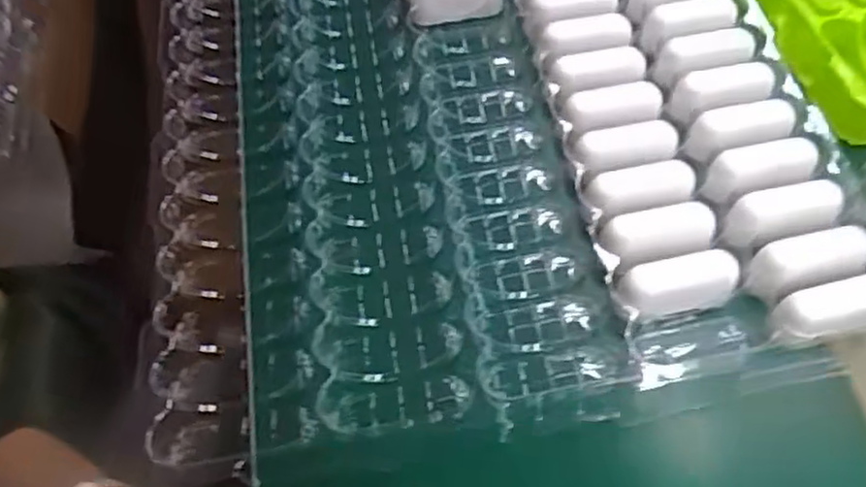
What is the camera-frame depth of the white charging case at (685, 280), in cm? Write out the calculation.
Edges: (617, 299), (740, 272)
Physical size across the view ≈ 6.6 cm
Size in pixels = √((740 - 617)² + (299 - 272)²) = 126 px
Focal length ≈ 710 px
Distance from the camera = focal length × physical size / size in pixels = 710 × 6.6 / 126 = 37.2 cm
